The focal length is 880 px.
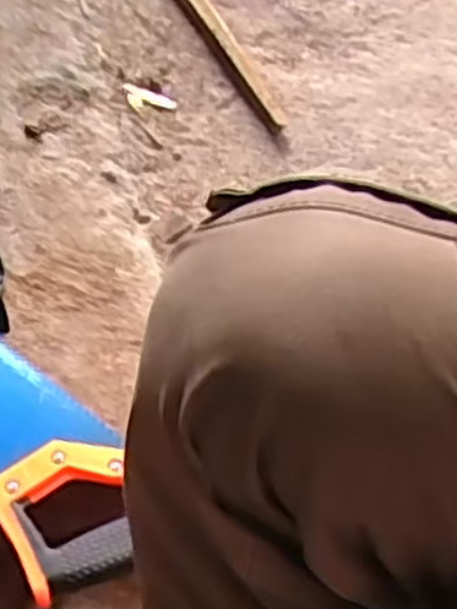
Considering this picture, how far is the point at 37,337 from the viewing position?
0.765 metres

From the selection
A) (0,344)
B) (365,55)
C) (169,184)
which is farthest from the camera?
(365,55)

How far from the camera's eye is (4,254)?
80.4cm

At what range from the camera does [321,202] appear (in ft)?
0.958

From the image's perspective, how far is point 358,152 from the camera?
0.925m

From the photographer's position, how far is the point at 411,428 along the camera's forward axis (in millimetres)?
261

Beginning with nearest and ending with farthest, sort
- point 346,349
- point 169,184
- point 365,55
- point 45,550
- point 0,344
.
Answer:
point 346,349
point 45,550
point 0,344
point 169,184
point 365,55

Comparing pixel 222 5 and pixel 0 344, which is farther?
pixel 222 5

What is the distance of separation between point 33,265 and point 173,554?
0.479m

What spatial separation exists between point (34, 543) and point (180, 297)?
37.4 centimetres

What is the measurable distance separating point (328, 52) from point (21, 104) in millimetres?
352

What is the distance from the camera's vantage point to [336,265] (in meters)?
0.264

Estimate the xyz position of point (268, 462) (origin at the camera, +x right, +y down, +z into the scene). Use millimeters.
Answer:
(12, 48, 270)

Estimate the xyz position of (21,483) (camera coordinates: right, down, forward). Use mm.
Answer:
(-149, 129, 632)

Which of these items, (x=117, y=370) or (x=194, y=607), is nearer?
(x=194, y=607)

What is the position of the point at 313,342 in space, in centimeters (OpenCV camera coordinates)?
(2.4, 1.1, 25.5)

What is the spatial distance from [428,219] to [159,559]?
0.609ft

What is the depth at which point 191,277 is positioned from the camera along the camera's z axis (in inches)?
11.30

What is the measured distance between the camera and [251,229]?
0.945 feet

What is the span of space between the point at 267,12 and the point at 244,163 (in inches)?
8.80

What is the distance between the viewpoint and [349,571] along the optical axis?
292mm

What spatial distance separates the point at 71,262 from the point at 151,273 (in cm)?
7.3
